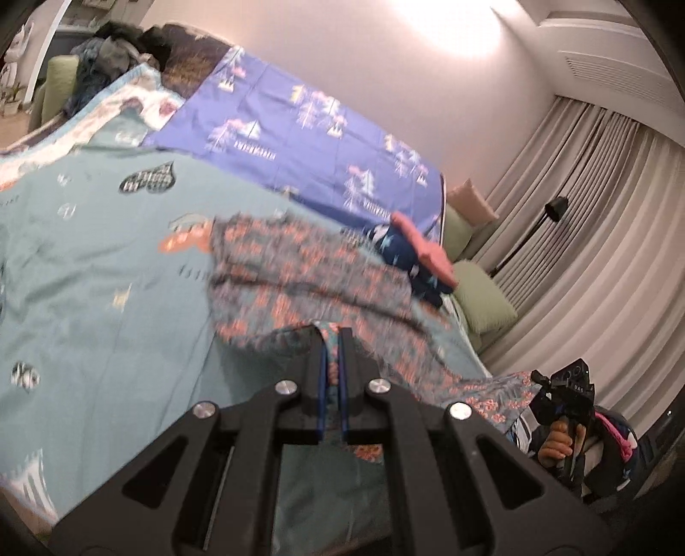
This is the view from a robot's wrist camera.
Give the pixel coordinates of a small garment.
(308, 273)
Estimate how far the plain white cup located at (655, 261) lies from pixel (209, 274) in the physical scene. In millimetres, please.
I don't see any plain white cup in this image.
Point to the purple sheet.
(299, 128)
